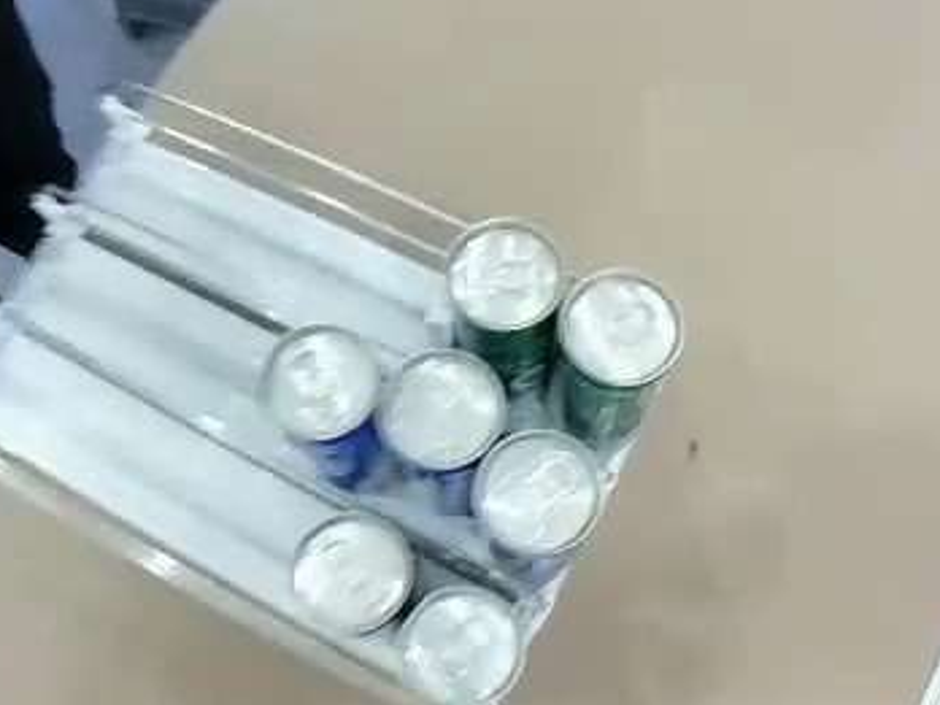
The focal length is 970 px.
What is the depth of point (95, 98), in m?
1.616
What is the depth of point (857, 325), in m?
0.532
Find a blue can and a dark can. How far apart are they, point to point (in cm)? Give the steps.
Blue can: pixel (441, 411), depth ≈ 39.7 cm
Dark can: pixel (322, 371), depth ≈ 40.7 cm
Difference across the image ≈ 5.3 cm
Depth difference = 40.7 − 39.7 = 1.0 cm
Total distance = √(difference across the image² + depth difference²) = √(5.3² + 1.0²) = 5.4 cm
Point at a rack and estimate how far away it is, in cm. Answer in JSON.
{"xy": [206, 241], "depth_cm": 56.7}
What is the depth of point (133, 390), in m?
0.554
